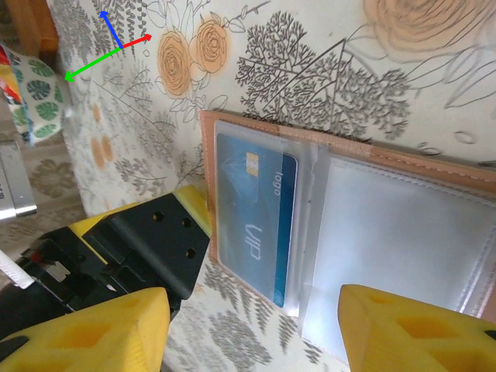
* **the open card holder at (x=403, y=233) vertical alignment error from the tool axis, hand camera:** 1.0 centimeters up.
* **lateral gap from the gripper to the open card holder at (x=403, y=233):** 5.4 centimeters to the right.
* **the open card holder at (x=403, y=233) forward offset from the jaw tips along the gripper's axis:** 2.1 centimeters.
